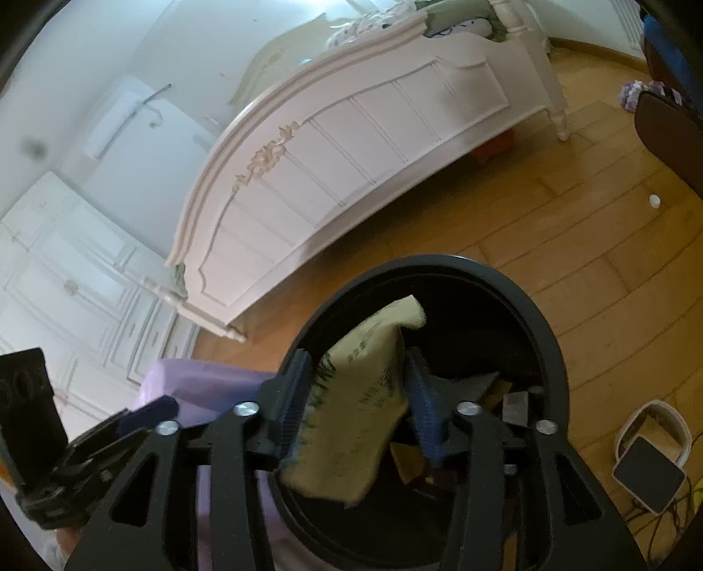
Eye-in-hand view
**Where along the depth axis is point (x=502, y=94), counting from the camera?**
Looks like 0.592 m.

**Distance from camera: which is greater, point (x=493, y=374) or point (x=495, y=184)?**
Point (x=495, y=184), by depth.

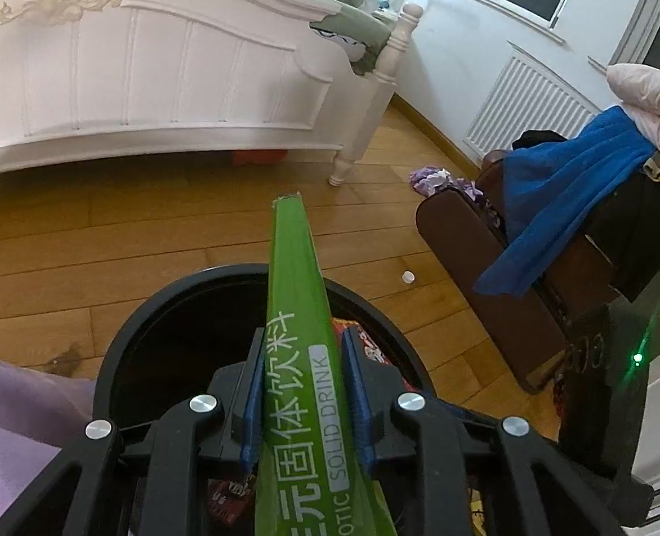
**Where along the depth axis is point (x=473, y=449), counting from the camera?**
Looks like 0.069 m.

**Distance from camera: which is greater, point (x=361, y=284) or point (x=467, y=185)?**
Point (x=467, y=185), by depth.

